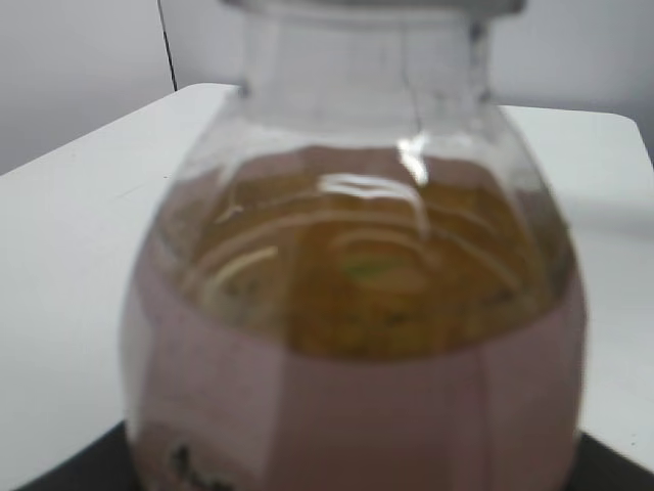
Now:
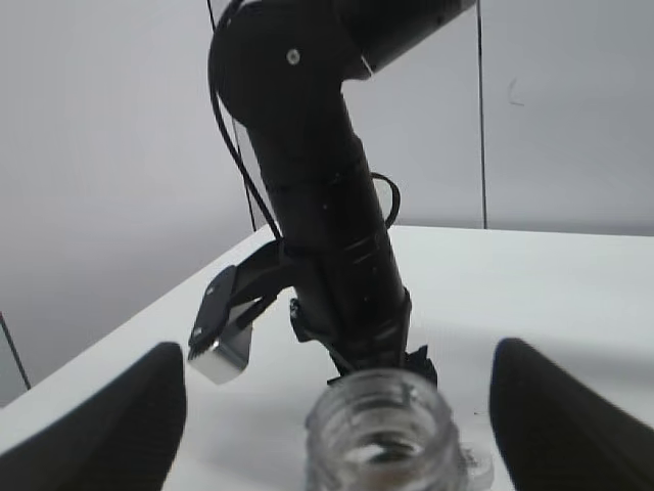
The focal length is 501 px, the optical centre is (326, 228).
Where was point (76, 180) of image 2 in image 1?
out of view
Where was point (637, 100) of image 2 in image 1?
out of view
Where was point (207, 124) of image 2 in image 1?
out of view
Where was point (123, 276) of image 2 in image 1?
[16, 123]
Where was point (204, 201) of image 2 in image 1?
[115, 47]
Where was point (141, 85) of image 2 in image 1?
out of view
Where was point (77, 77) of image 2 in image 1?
out of view
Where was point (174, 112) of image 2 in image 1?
out of view
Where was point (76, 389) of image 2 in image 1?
out of view
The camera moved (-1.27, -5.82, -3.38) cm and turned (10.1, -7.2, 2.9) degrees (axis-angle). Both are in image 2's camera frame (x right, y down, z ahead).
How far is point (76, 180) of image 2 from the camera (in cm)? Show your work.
Match in image 1: out of view, so can't triangulate
Estimated depth: about 59.3 cm
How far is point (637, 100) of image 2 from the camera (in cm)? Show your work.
Match in image 1: out of view, so can't triangulate
Estimated depth: about 55.5 cm
